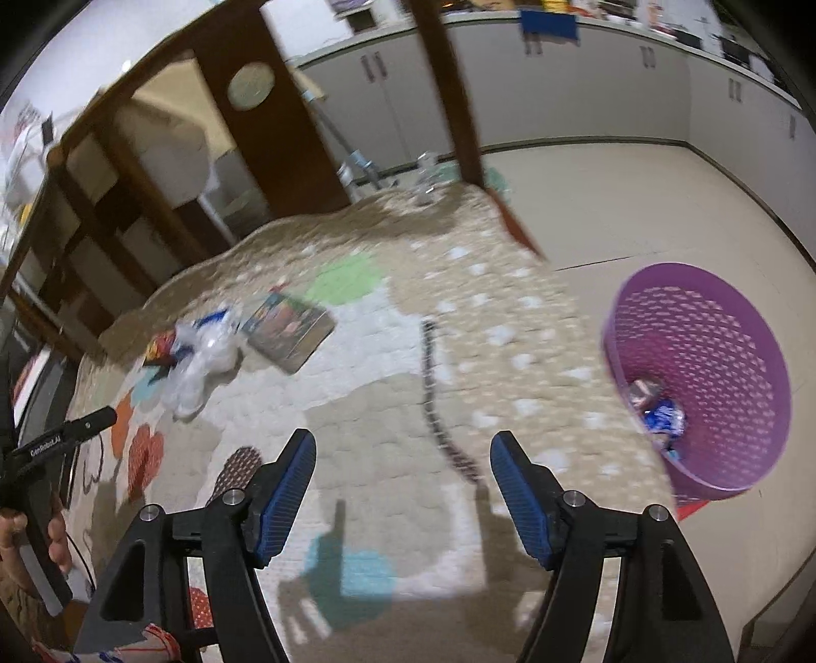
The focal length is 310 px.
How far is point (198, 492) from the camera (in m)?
0.20
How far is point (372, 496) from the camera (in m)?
0.17
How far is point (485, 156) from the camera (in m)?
1.30
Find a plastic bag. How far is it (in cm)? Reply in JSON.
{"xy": [204, 367], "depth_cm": 24.7}
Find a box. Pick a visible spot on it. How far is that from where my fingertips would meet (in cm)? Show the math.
Where the fingertips would meet: pixel (405, 438), depth ≈ 12.9 cm
Box: pixel (291, 327), depth ≈ 25.0 cm
Forward = object depth - fingertip depth = 25.0 - 12.9 = 12.1 cm
Right of the fingertips ≈ -9.4 cm
Down from the fingertips ≈ -5.7 cm
Distance = √(forward² + right² + down²) = √(12.1² + (-9.4)² + (-5.7)²) = 16.3 cm
